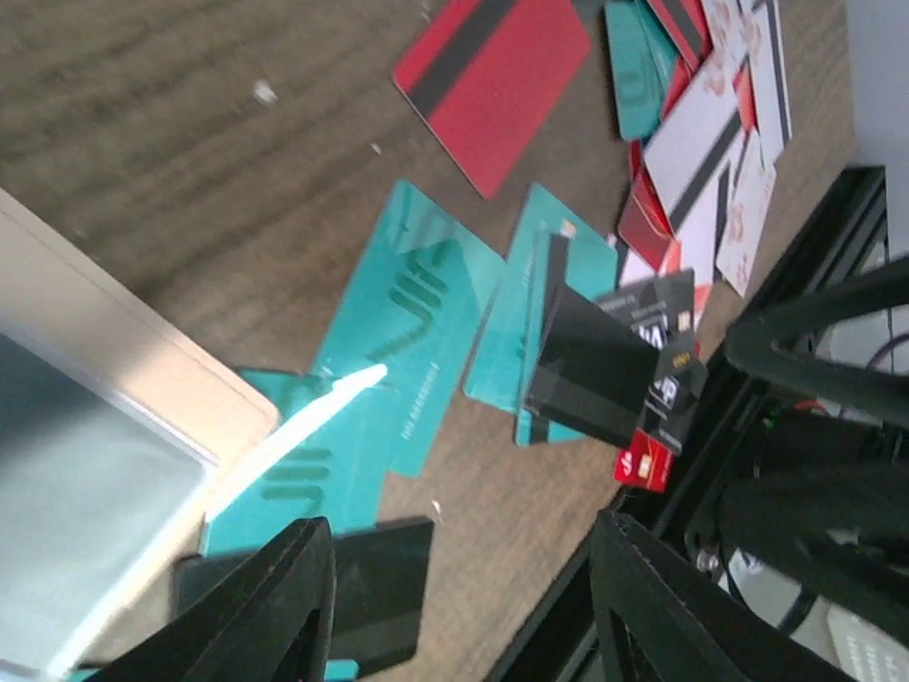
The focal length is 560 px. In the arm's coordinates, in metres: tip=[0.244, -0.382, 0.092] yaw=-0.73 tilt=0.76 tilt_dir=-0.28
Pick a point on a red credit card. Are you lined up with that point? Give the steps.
Red credit card: pixel (487, 71)
Spot straight below the gripper: (275, 441)
Error right in the picture ~ 0.080 m
Error up in the picture ~ 0.116 m
Picture right, in the arm's axes = (cos(yaw), sin(yaw)) = (cos(-0.73), sin(-0.73)) = (0.745, -0.667)
Picture up, in the arm's axes = (-sin(yaw), cos(yaw)) = (0.667, 0.745)
Move = error right * picture right + error up * picture up = 0.080 * (0.745, -0.667) + 0.116 * (0.667, 0.745) = (0.137, 0.033) m
Target = tip + move = (0.244, -0.382) + (0.137, 0.033) = (0.381, -0.349) m
Distance to move = sqrt(0.137**2 + 0.033**2) = 0.141 m
Lined up (within 0.02 m)? 0.141 >= 0.02, so no
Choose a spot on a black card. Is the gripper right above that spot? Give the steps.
Black card: pixel (594, 370)
Spot straight below the gripper: (275, 441)
Error right in the picture ~ 0.146 m
Error up in the picture ~ 0.003 m
Picture right, in the arm's axes = (cos(yaw), sin(yaw)) = (cos(-0.73), sin(-0.73)) = (0.745, -0.667)
Picture up, in the arm's axes = (-sin(yaw), cos(yaw)) = (0.667, 0.745)
Move = error right * picture right + error up * picture up = 0.146 * (0.745, -0.667) + 0.003 * (0.667, 0.745) = (0.111, -0.095) m
Target = tip + move = (0.244, -0.382) + (0.111, -0.095) = (0.355, -0.477) m
Distance to move = sqrt(0.111**2 + (-0.095)**2) = 0.146 m
Lined up (within 0.02 m)? 0.146 >= 0.02, so no
